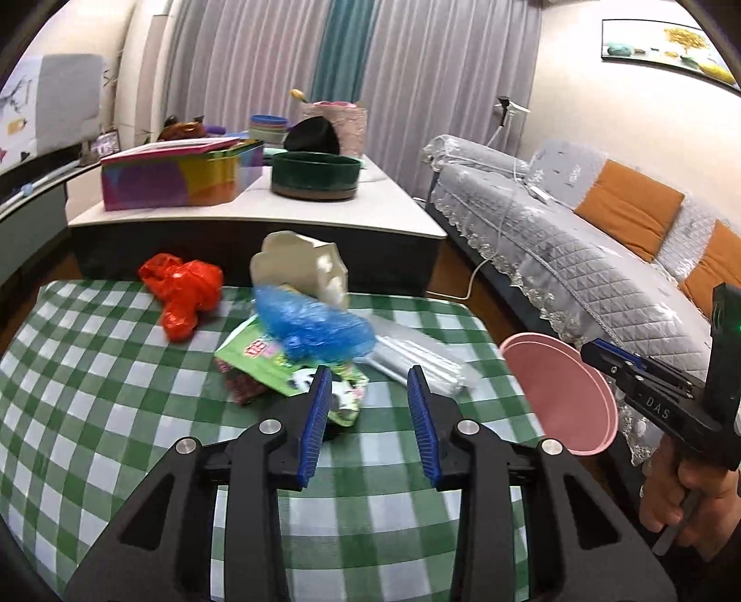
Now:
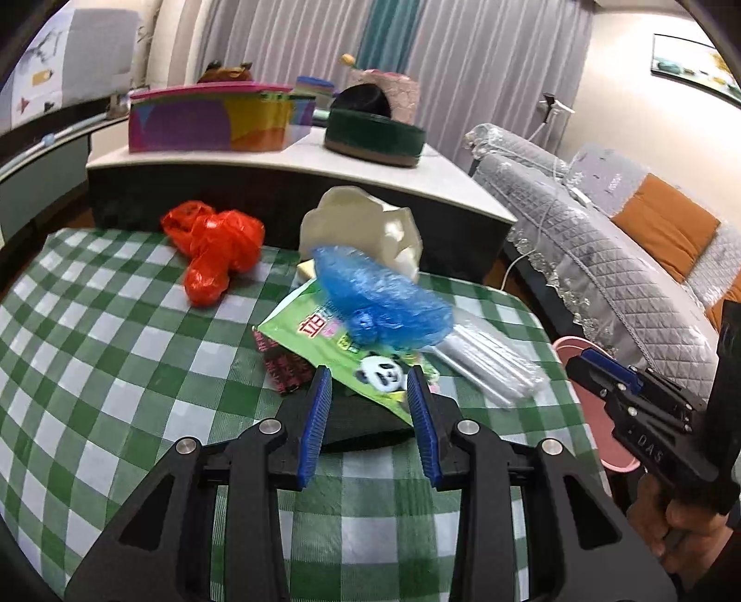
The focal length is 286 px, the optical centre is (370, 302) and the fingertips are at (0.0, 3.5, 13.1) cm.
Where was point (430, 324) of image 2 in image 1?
[349, 339]
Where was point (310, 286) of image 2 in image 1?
[256, 318]
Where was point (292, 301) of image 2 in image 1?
[241, 331]
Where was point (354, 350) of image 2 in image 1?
[289, 365]
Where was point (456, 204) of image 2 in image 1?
[385, 230]
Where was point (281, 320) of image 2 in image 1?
[233, 346]
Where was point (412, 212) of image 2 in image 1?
[337, 245]
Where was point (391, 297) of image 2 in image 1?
[312, 320]
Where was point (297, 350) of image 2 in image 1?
[246, 369]
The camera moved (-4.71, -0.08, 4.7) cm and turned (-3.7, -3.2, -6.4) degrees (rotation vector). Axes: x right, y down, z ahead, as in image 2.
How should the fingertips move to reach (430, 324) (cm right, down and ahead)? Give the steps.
Same point in image 1: (349, 339)
Lens distortion: small
Corrected for the turn = (349, 339) rotated by (3.7, 3.2, 6.4) degrees = (362, 319)
Shift in x = 362 − 430 = -68 px
Pixels from centre = 362 − 370 = -8 px
Depth = (focal length × move right − pixels from centre × move ahead) ÷ shift = (286 × (-4.71) − (-8) × 4.7) ÷ (-68) = (-1347.06 − (-37.6)) ÷ (-68) = -1309.46 ÷ (-68) = 19.3 cm
Right of the camera = (x − centre x) × depth ÷ focal length = (430 − 370) × 19.3 ÷ 286 = 4.0 cm
Down from the camera = (y − centre y) × depth ÷ focal length = (324 − 302) × 19.3 ÷ 286 = 1.5 cm
Offset = (right, down, depth) − fingertips = (4.0, 1.5, 19.3) − (0.0, 3.5, 13.1) = (4.0, -2.0, 6.2) cm
Between the fingers? no
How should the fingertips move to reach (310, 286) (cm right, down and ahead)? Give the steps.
Same point in image 1: (256, 318)
Lens distortion: too large to triangulate
Depth ≈ 19.9 cm
Right of the camera = (x − centre x) × depth ÷ focal length = (310 − 370) × 19.9 ÷ 286 = -4.2 cm
Down from the camera = (y − centre y) × depth ÷ focal length = (286 − 302) × 19.9 ÷ 286 = -1.1 cm
Offset = (right, down, depth) − fingertips = (-4.2, -1.1, 19.9) − (0.0, 3.5, 13.1) = (-4.2, -4.6, 6.8) cm
Between the fingers? no
